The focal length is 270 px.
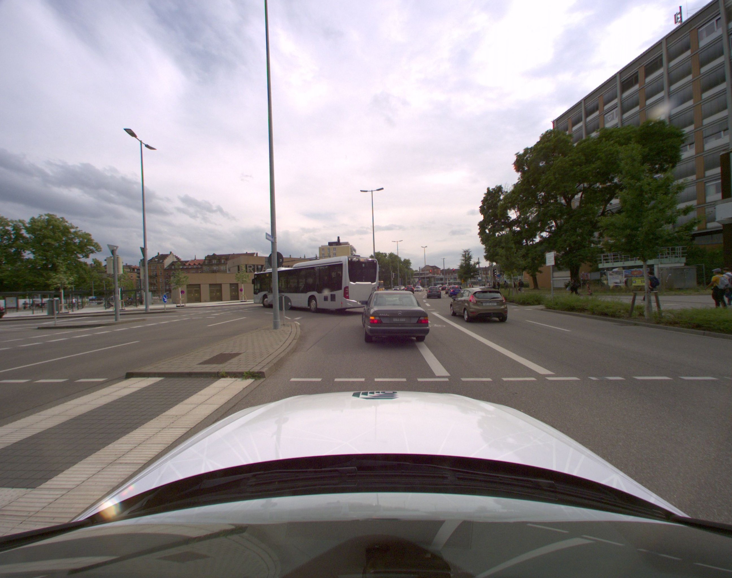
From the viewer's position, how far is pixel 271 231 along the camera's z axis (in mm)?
9729

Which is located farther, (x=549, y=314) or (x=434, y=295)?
(x=434, y=295)

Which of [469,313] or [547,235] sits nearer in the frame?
[469,313]

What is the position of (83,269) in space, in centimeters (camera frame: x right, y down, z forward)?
(-6918, -414, 6579)

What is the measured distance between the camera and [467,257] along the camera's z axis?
41.3 m

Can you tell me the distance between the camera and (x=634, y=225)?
10.3 m

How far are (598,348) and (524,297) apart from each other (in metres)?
14.5

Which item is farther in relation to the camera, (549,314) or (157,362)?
(549,314)

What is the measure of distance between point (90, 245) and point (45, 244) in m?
7.30

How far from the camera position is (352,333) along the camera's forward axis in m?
9.00

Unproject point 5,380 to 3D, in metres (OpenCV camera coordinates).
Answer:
(-6.23, 1.57, 4.67)

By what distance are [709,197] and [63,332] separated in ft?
220

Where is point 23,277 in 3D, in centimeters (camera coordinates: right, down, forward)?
(-7272, -212, 5727)

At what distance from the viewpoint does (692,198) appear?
40.1 m

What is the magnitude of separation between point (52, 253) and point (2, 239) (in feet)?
35.2

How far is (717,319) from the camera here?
7.84 m

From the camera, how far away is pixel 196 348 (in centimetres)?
692

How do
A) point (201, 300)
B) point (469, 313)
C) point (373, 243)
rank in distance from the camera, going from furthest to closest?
1. point (201, 300)
2. point (373, 243)
3. point (469, 313)

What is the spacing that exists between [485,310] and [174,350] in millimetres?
10148

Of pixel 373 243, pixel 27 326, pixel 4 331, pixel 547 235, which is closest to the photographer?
pixel 4 331

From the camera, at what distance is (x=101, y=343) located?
8111 mm

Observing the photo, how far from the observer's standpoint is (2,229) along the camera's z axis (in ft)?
190

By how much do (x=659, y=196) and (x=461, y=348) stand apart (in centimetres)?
958
